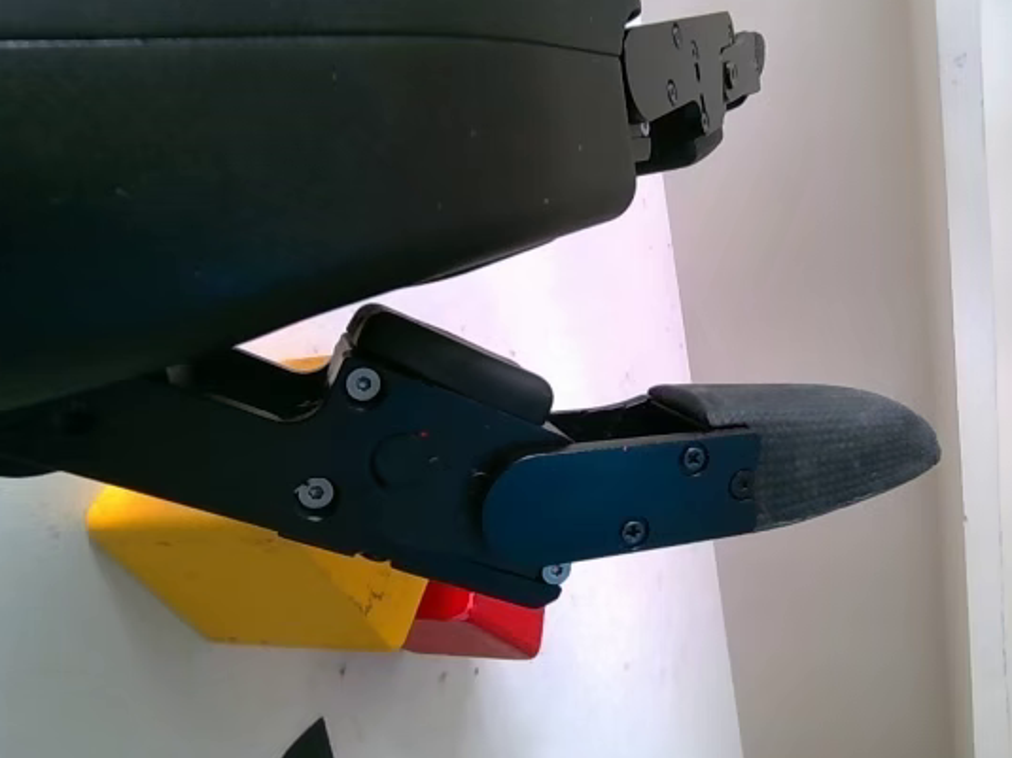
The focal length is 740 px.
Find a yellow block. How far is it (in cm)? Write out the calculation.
Position in the image: (252, 586)
Endpoints: (98, 544), (407, 632)
Size in pixels = sqrt((407 - 98)^2 + (632 - 544)^2) = 321 px
Actual size: about 6.4 cm
Depth = focal length * actual size / size in pixels = 740 * 6.4 / 321 = 14.8 cm
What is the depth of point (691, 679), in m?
0.555
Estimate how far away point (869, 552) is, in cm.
61.4
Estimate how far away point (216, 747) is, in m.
0.164
